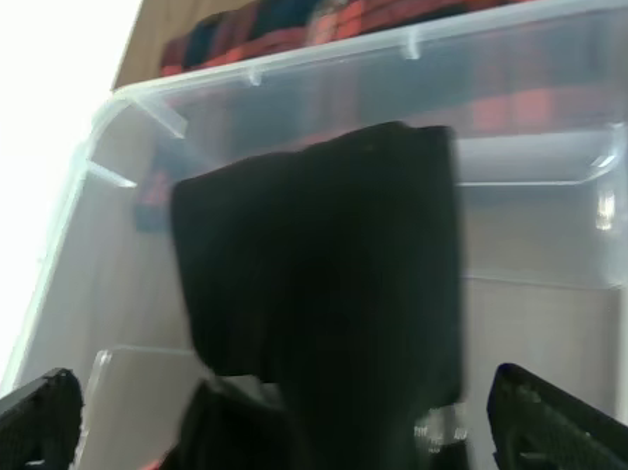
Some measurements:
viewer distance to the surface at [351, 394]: 12.7 centimeters
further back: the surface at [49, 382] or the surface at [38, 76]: The surface at [38, 76]
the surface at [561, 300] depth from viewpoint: 19.8 centimeters
